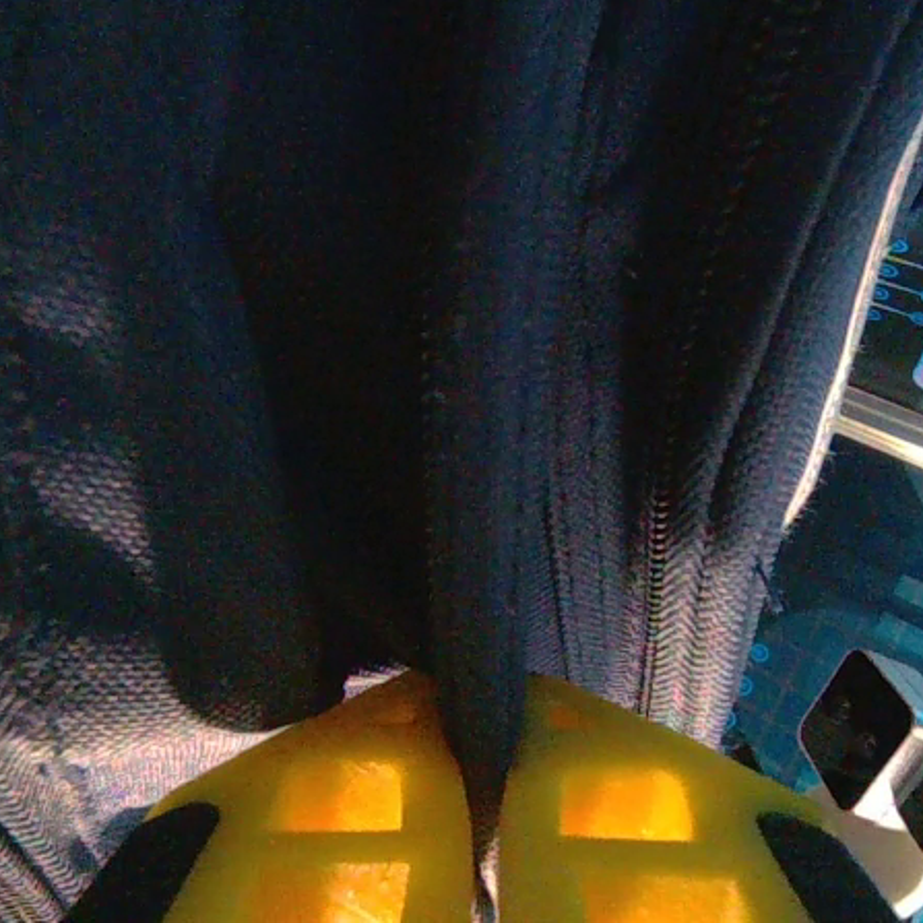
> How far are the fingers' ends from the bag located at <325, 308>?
Around 5 cm to the bag located at <325, 308>.
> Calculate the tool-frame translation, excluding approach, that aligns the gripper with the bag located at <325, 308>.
Move the gripper 2 cm left and 5 cm up.
